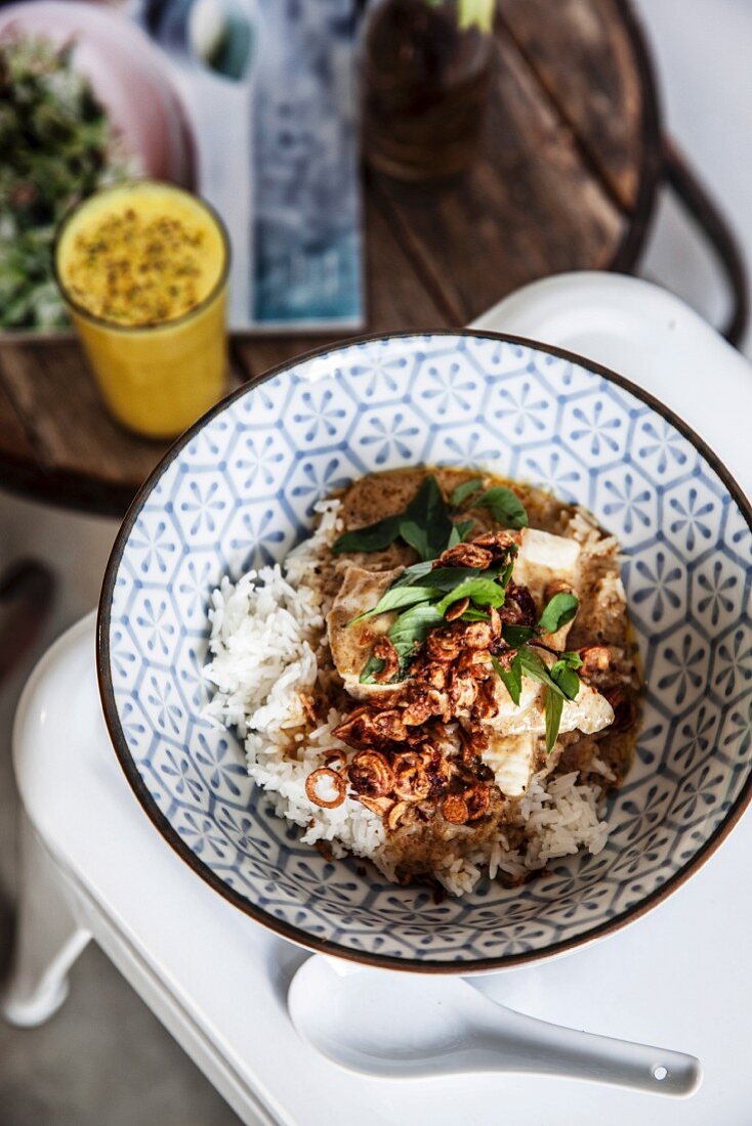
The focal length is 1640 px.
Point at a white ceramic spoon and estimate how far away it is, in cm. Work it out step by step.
Location: (460, 1034)
Endpoints: (288, 1000), (697, 1078)
Size in the image = √((697 − 288)² + (1078 − 1000)²) = 416 px
Actual size ≈ 12.8 cm
Depth = focal length × actual size / size in the image = 1640 × 12.8 / 416 = 50.5 cm
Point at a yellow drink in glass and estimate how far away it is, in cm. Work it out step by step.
Location: (148, 302)
Endpoints: (127, 182), (170, 437)
Size in the image = √((170 − 127)² + (437 − 182)²) = 259 px
Actual size ≈ 10.8 cm
Depth = focal length × actual size / size in the image = 1640 × 10.8 / 259 = 68.4 cm
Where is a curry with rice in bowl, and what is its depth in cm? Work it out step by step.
Location: (436, 678)
Endpoints: (216, 590), (629, 755)
Size in the image = √((629 − 216)² + (755 − 590)²) = 445 px
Actual size ≈ 13.8 cm
Depth = focal length × actual size / size in the image = 1640 × 13.8 / 445 = 50.9 cm
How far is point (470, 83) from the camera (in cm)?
70.4
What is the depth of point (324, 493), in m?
0.551
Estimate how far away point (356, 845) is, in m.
0.503
